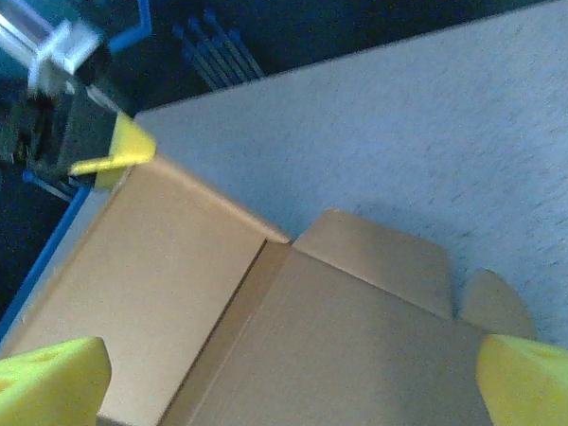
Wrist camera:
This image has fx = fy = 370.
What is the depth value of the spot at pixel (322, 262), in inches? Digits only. 12.5
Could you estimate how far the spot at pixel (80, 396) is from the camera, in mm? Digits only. 82
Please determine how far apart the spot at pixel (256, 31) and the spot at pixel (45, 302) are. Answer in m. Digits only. 0.443
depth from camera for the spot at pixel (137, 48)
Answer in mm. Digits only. 654
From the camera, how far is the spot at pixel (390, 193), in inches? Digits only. 14.6
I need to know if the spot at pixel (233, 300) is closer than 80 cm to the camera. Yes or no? yes
